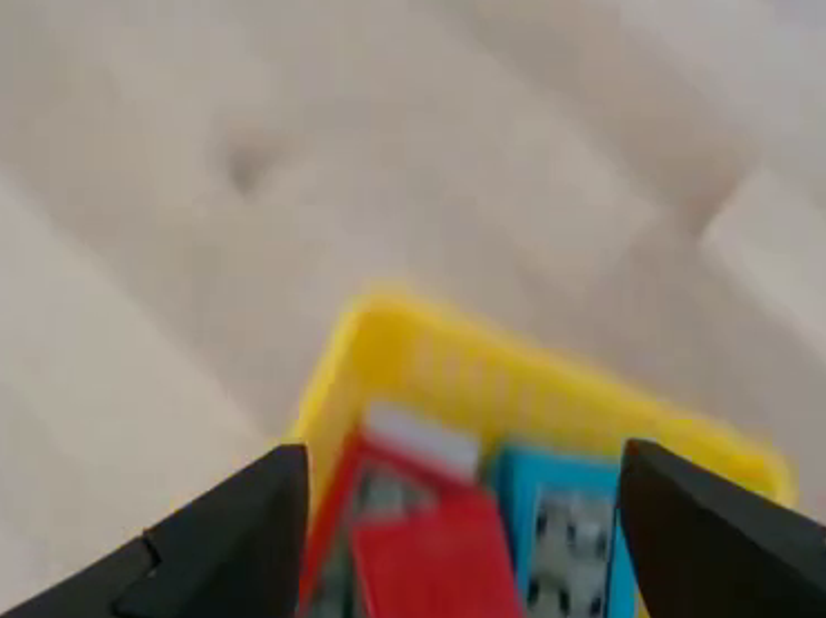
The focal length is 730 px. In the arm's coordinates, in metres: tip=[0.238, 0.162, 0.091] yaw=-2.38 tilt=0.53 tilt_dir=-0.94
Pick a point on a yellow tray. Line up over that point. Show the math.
Yellow tray: pixel (460, 360)
Spot straight below the gripper: (421, 474)
Offset right in the picture ~ 0.009 m
Offset up in the picture ~ 0.028 m
Picture right, in the arm's axes = (cos(yaw), sin(yaw)) = (cos(-2.38), sin(-2.38)) = (-0.724, -0.690)
Picture up, in the arm's axes = (-sin(yaw), cos(yaw)) = (0.690, -0.724)
Move = offset right * picture right + offset up * picture up = 0.009 * (-0.724, -0.690) + 0.028 * (0.690, -0.724) = (0.013, -0.026) m
Goal = tip + move = (0.238, 0.162) + (0.013, -0.026) = (0.251, 0.136) m
Length of the move = sqrt(0.013**2 + (-0.026)**2) = 0.029 m
Lined up already (within 0.02 m)? 0.029 >= 0.02, so no
